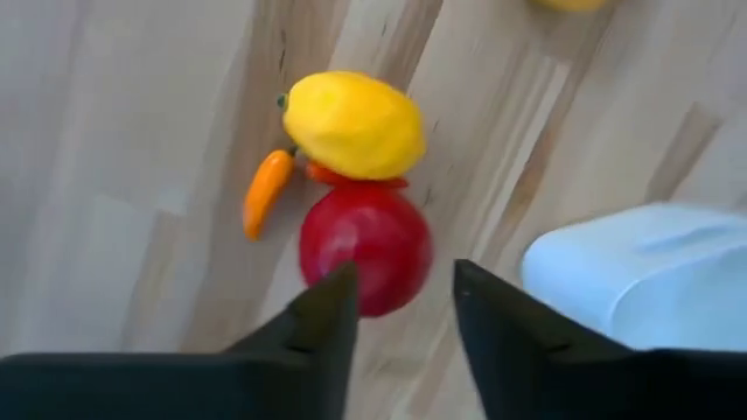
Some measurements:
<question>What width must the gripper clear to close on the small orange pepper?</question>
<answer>15 mm</answer>
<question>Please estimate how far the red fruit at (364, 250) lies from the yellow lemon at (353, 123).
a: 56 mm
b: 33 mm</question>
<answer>a</answer>
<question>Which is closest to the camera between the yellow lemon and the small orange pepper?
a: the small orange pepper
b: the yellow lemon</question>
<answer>b</answer>
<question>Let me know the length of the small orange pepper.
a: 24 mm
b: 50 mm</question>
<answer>b</answer>
